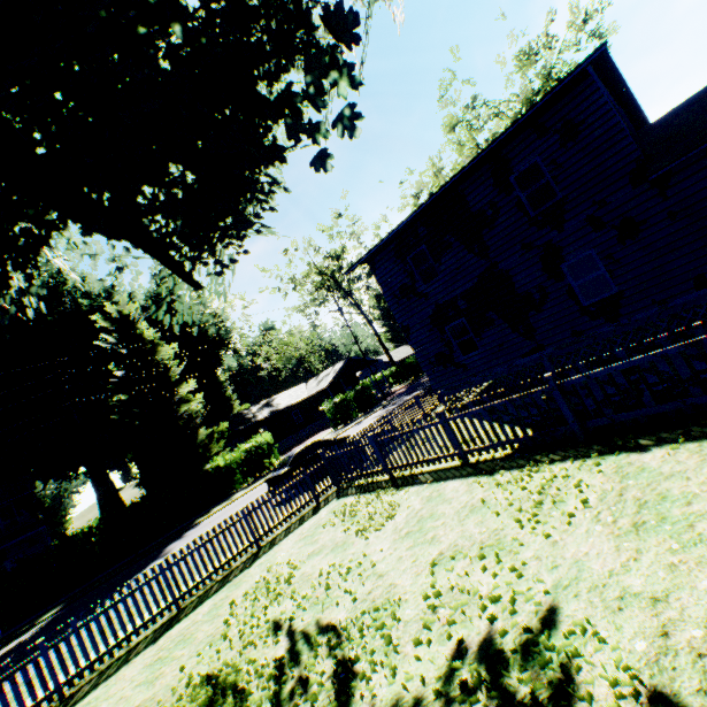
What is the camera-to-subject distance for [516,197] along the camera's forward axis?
12807 millimetres

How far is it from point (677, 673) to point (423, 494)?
6.17 m

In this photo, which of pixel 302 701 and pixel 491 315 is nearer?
pixel 302 701

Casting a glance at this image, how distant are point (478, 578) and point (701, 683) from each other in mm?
2543

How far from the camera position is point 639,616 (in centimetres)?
351

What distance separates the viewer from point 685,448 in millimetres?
5668

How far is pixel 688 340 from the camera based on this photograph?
619 cm

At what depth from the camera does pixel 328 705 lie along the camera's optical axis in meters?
4.26

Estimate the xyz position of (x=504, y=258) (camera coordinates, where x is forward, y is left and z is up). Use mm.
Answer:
(13638, -5541, 3517)

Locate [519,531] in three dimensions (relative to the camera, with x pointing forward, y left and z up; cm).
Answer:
(569, -252, -273)

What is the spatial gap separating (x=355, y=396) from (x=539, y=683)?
114 feet

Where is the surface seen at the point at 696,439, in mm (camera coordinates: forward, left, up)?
(5769, -5273, -1332)

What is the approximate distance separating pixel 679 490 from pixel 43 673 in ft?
40.3

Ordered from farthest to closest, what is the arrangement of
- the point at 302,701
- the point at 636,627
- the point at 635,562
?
the point at 302,701, the point at 635,562, the point at 636,627

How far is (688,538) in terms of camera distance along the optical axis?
409 cm

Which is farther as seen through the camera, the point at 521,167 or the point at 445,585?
the point at 521,167

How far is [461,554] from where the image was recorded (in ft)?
19.2

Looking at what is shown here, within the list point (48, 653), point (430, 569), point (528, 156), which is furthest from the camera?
point (528, 156)

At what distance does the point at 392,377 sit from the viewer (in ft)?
188

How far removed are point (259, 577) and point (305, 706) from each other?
5055mm

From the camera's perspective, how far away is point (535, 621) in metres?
4.01

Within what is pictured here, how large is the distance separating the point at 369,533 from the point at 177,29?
35.2 ft

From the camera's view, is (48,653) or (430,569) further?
(48,653)
